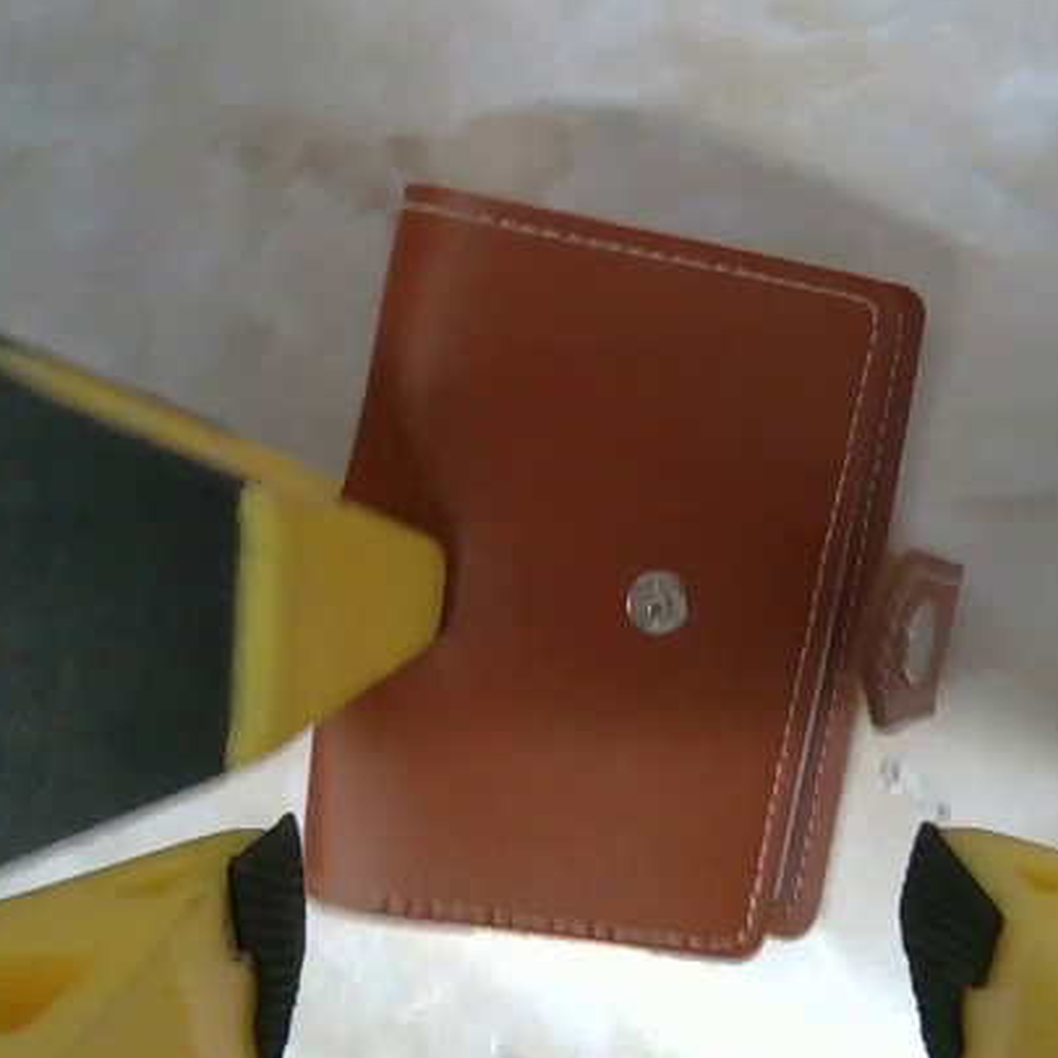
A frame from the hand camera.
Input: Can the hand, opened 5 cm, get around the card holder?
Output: No
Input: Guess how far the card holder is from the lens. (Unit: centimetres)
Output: About 15 cm
